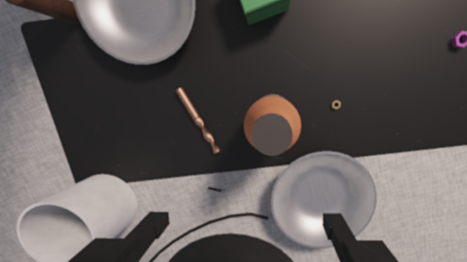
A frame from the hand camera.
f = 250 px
the drill bit fingertip range - 19.8 cm.
the nut at (464,39) side-to-side offset from the fingertips - Right: 25.0 cm.
the cylinder gripper-relative location - Left: 20.6 cm, up: 16.4 cm and forward: 13.3 cm.
camera-to-bowl at (321,194) distance - 35.8 cm.
the spot at pixel (84,116) along-axis offset from the gripper tips - 18.8 cm.
finger alignment to the mug - Left: 25.3 cm and down: 9.6 cm.
gripper lateral delta to the bowl at (137,22) - Left: 13.9 cm.
